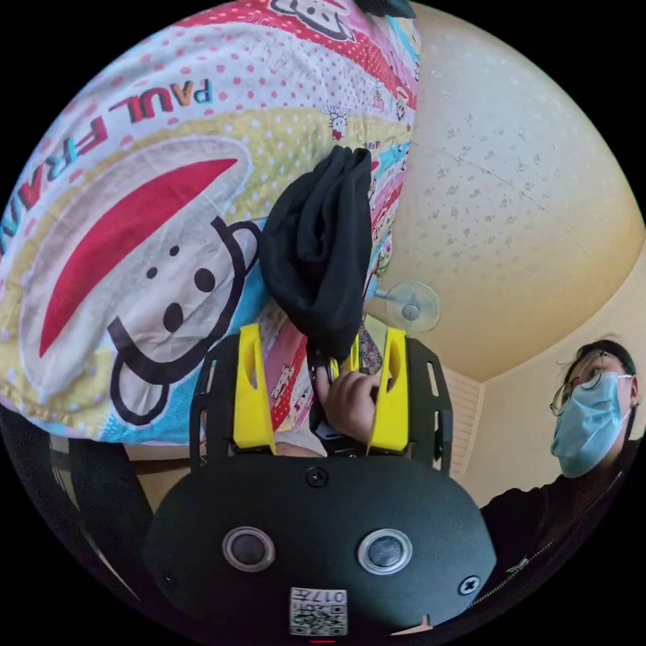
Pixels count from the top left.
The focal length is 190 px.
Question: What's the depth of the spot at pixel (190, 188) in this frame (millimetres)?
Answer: 88

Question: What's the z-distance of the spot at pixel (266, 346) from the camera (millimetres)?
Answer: 313

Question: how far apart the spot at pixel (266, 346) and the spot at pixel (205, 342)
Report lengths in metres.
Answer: 0.151

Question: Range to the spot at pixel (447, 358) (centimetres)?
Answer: 265.1

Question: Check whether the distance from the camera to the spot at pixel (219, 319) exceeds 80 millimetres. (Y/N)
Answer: Y.

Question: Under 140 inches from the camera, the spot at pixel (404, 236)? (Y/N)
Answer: Y.

